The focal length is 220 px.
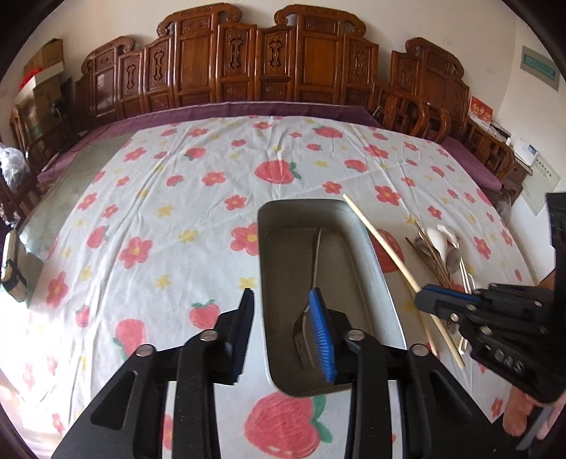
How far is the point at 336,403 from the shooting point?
0.17 meters

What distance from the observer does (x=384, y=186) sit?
0.38 metres

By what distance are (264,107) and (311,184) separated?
811 mm

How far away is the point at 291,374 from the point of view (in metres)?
0.18

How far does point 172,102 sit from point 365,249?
4.460 ft

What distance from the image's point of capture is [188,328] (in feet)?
0.68

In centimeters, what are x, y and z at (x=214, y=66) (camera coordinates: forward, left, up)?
(88.5, 37.9, 97.5)

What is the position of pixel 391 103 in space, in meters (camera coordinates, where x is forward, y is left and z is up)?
(0.808, -0.528, 0.669)

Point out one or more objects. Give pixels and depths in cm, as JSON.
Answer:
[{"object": "steel tray", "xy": [283, 268], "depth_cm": 26.0}, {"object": "metal fork", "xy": [315, 258], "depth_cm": 27.0}]

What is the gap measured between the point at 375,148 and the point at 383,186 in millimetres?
177

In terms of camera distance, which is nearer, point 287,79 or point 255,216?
point 255,216

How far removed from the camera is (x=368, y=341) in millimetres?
73

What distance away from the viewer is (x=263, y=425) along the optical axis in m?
0.15

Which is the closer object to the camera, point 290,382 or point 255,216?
point 290,382

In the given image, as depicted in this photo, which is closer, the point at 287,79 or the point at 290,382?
the point at 290,382

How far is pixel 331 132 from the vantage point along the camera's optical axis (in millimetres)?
522

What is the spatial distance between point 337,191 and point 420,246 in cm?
16.6

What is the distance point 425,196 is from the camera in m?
0.38
